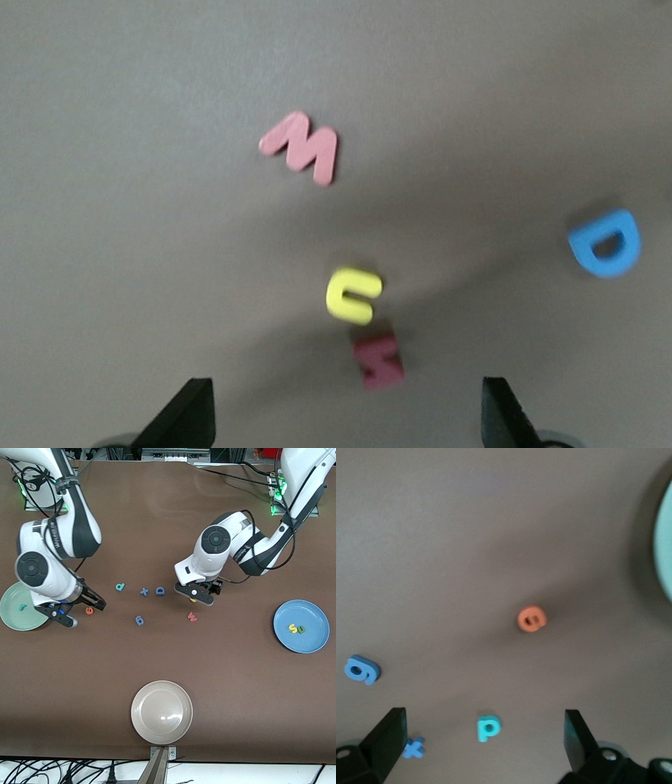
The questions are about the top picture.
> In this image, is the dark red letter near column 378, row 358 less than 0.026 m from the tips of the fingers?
No
